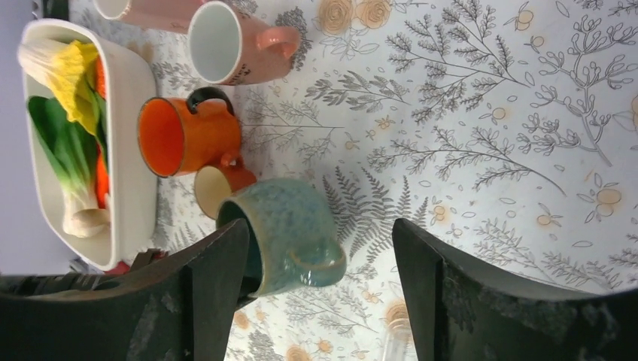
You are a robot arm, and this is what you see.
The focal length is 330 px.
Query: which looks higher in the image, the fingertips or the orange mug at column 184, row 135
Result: the orange mug at column 184, row 135
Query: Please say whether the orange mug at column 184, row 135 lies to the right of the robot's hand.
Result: no
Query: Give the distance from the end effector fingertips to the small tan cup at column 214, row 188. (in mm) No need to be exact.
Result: approximately 249 mm
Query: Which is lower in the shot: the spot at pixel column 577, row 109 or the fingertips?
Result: the fingertips
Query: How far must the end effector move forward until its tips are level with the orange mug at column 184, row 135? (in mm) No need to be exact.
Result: approximately 167 mm
